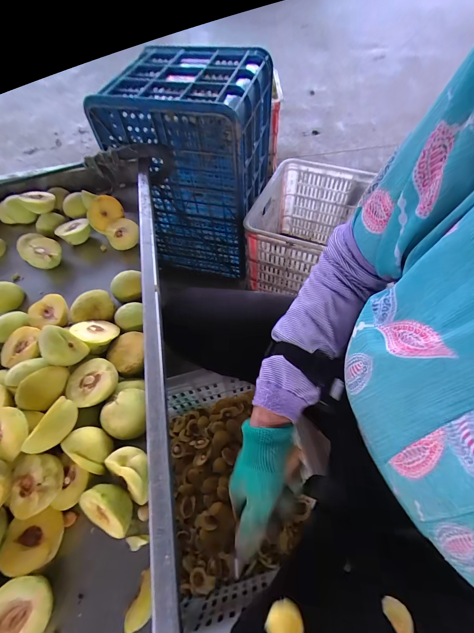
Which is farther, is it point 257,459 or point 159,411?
point 159,411

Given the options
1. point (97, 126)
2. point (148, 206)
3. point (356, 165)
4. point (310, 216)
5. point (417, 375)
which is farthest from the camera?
point (356, 165)

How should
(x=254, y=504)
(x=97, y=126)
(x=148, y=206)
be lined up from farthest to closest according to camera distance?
(x=97, y=126) > (x=148, y=206) > (x=254, y=504)

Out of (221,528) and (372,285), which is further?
(221,528)

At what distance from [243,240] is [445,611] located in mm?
744

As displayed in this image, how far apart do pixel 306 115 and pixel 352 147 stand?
24.7 centimetres

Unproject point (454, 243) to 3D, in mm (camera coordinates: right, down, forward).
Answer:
(136, -46, 171)

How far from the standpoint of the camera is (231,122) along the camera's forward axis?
0.516 metres

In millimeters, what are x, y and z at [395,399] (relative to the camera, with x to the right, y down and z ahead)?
(120, 63, 206)

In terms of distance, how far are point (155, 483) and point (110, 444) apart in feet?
0.252

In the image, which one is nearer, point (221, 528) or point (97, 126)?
point (221, 528)

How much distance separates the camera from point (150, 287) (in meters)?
0.389

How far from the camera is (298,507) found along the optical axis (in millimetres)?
282

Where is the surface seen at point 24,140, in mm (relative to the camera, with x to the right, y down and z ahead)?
(-1023, -846, 1307)

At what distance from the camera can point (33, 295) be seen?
0.460m

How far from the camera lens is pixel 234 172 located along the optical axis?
0.607 m

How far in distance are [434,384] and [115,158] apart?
0.625 metres

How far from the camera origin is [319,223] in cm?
91.7

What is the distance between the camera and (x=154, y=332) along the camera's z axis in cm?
35.3

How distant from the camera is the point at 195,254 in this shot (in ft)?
2.814

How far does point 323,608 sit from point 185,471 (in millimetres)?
355

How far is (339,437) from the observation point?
15.52 inches

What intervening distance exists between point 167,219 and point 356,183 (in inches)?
21.28
